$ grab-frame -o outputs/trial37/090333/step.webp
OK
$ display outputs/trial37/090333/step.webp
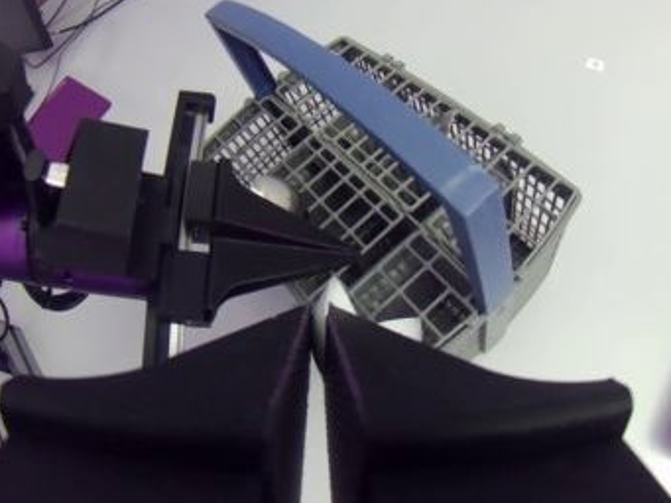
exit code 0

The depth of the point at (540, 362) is 29.2 centimeters.
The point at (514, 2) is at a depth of 43.2 centimeters.
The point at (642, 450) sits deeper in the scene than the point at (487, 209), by 10.3 centimeters.
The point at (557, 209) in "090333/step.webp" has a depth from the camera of 21.6 centimeters.
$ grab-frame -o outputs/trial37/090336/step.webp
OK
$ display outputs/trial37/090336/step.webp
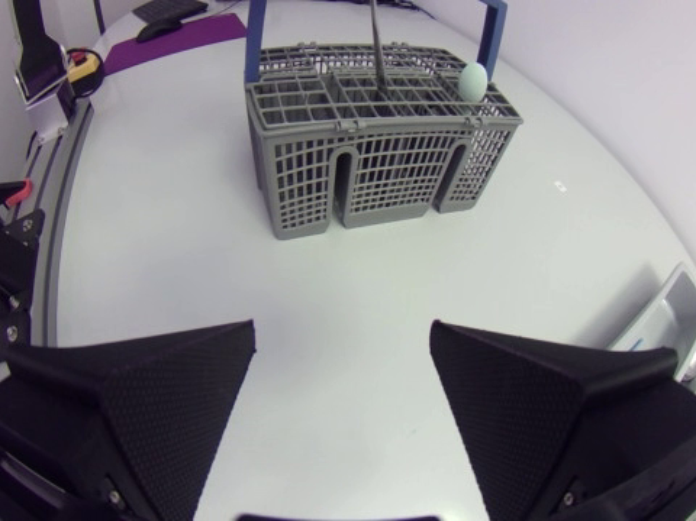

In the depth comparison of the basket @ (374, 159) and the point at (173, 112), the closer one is the basket @ (374, 159).
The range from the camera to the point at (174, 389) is 5.8 centimeters.
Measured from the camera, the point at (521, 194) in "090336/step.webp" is 36.1 centimeters away.
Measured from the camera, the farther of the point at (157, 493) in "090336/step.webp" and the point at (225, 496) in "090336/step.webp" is the point at (225, 496) in "090336/step.webp".
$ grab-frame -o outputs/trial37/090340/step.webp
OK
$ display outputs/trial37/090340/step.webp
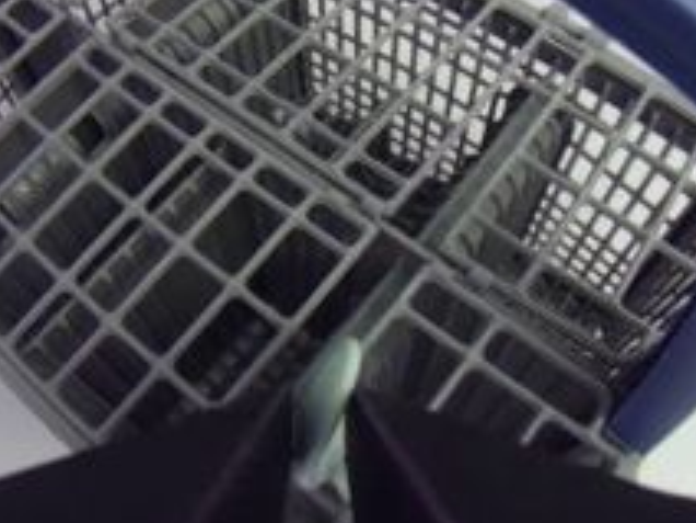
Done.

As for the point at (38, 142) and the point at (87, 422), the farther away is the point at (38, 142).
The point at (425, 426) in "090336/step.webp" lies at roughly 21.5 centimeters from the camera.
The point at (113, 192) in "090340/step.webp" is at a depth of 14.0 centimeters.
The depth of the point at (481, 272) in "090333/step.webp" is 16.3 centimeters.
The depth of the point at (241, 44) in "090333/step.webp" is 26.0 centimeters.
